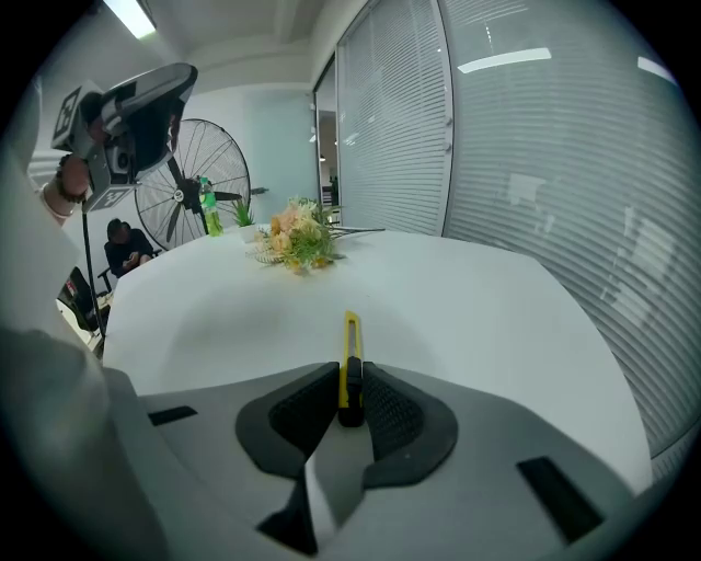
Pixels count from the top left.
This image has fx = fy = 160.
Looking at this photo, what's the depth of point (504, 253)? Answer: Roughly 31 cm.
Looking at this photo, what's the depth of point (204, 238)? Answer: Roughly 55 cm.
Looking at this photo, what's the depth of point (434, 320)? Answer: Roughly 15 cm.
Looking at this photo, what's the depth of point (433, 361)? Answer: Roughly 11 cm.
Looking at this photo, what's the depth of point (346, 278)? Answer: Roughly 22 cm.
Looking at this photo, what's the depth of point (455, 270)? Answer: Roughly 24 cm.
